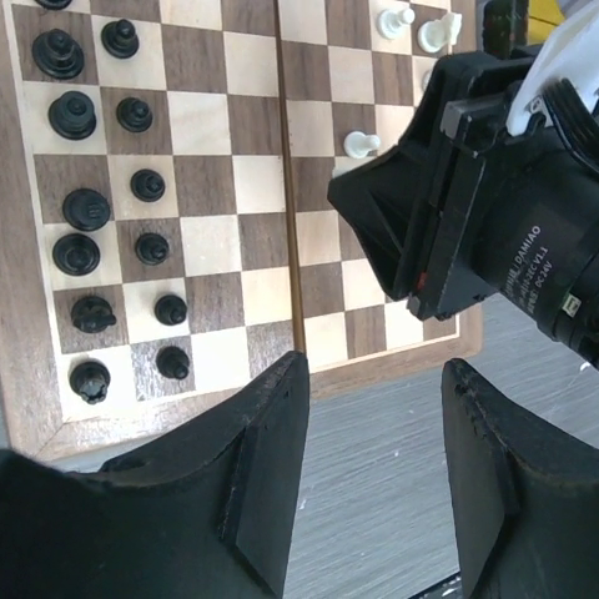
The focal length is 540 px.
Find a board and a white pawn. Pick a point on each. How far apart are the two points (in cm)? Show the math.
Board: at (353, 74), depth ≈ 31.4 cm
White pawn: at (438, 31), depth ≈ 32.9 cm
Offset in the image plane ≈ 6.1 cm
Depth offset = 32.9 - 31.4 = 1.5 cm
Straight-line distance = √(offset in the image plane² + depth offset²) = √(6.1² + 1.5²) = 6.3 cm
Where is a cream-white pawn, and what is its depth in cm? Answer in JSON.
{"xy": [361, 144], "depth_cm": 32.0}
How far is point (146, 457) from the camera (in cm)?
7.7
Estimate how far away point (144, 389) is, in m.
0.28
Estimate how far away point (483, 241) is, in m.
0.19
